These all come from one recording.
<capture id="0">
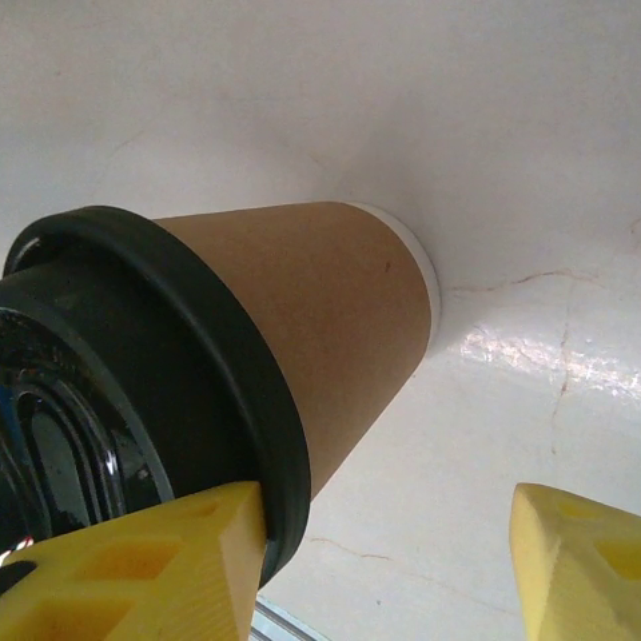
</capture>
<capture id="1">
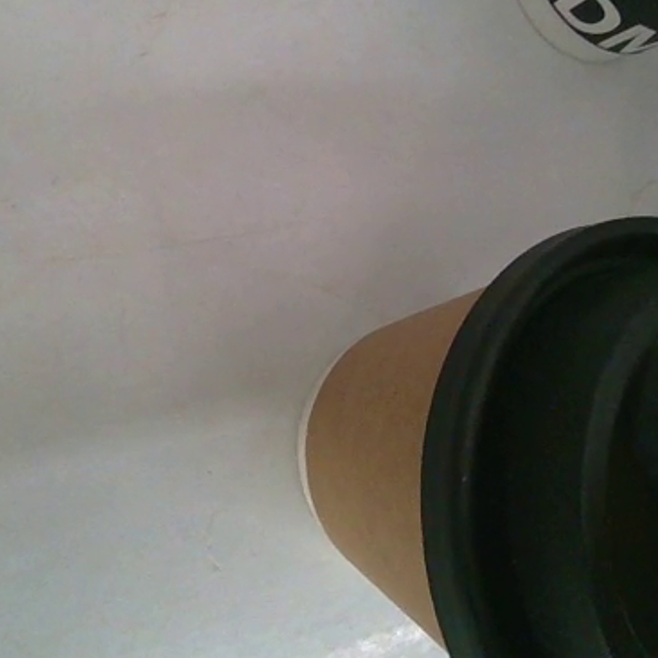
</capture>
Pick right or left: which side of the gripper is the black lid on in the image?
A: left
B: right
B
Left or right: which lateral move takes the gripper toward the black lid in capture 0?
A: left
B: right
A
